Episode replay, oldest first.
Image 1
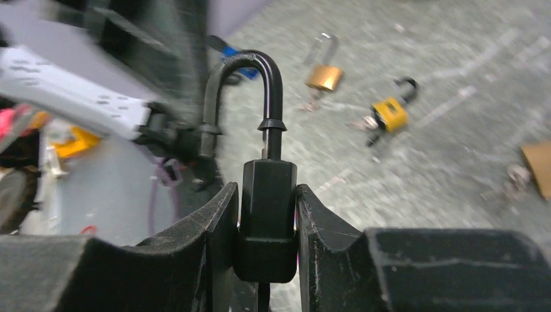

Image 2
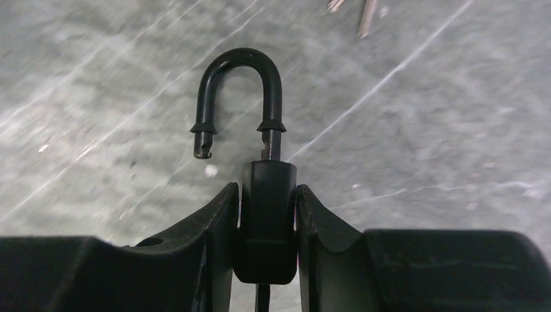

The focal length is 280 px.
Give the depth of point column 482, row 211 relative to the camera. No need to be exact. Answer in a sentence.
Point column 482, row 211 appears at a camera distance of 25 centimetres.
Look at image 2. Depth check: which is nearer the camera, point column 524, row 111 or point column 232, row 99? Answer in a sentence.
Out of point column 524, row 111 and point column 232, row 99, closest to the camera is point column 232, row 99.
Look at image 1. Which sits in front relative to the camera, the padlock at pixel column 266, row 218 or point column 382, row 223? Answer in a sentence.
Out of the padlock at pixel column 266, row 218 and point column 382, row 223, closest to the camera is the padlock at pixel column 266, row 218.
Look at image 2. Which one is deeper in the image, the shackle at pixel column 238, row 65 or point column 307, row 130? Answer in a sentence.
From the camera's viewpoint, the farther of point column 307, row 130 and the shackle at pixel column 238, row 65 is point column 307, row 130.
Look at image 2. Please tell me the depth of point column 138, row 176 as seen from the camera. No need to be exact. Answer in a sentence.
In camera coordinates, point column 138, row 176 has a depth of 14 centimetres.
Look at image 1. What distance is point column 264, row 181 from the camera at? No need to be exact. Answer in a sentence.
The distance between the lens and point column 264, row 181 is 12 centimetres.
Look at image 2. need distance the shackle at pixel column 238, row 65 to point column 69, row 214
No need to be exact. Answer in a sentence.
A string stretched from the shackle at pixel column 238, row 65 to point column 69, row 214 would measure 11 centimetres.
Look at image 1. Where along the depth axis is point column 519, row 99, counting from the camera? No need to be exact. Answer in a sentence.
From the look of it, point column 519, row 99 is 38 centimetres from the camera.
